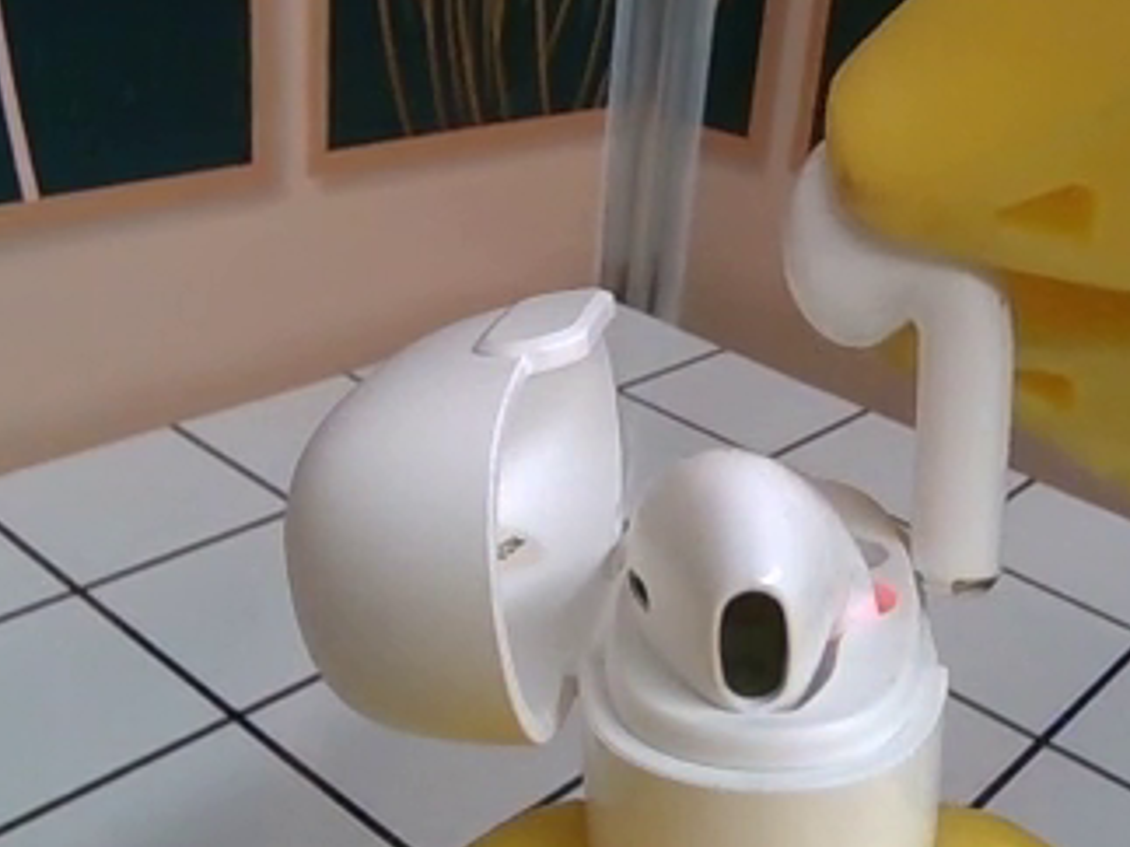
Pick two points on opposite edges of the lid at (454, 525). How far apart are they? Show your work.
Real size ~ 2.4 cm
Opposite edges: (454, 323), (454, 736)
Size in pixels = 736 - 323 = 413 px
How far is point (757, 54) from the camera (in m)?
0.808
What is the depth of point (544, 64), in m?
0.778
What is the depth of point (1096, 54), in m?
0.079
